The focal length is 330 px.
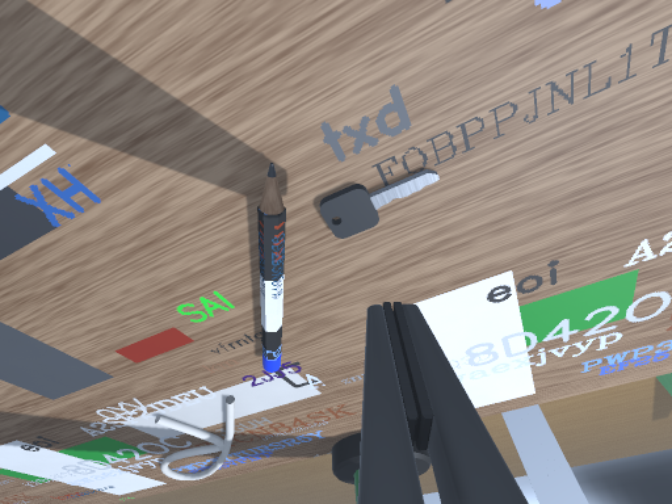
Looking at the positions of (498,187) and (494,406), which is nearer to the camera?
(498,187)

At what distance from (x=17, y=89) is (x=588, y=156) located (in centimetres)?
18.5

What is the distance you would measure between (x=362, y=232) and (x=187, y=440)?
0.251 metres

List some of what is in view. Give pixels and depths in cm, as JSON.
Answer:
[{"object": "pencil", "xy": [272, 269], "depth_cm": 13.4}, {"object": "key", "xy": [365, 205], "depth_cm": 12.3}]

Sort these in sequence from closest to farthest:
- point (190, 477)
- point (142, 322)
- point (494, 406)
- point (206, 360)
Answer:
point (142, 322)
point (206, 360)
point (494, 406)
point (190, 477)

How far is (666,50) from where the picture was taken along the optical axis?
97mm

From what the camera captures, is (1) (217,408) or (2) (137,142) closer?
(2) (137,142)

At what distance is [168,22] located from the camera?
8.6 centimetres

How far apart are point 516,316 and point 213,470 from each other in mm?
302

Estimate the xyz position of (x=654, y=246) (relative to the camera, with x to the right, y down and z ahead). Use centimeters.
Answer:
(14.7, -0.3, 15.2)

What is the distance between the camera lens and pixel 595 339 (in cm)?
20.3

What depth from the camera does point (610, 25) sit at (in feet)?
0.303

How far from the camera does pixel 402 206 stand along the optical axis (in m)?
0.129

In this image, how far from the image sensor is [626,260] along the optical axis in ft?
0.516

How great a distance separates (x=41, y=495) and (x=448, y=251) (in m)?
0.488

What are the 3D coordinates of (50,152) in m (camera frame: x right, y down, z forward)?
(-0.093, -0.032, 0.107)

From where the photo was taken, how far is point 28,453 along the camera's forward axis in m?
0.271

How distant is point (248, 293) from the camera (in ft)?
0.516
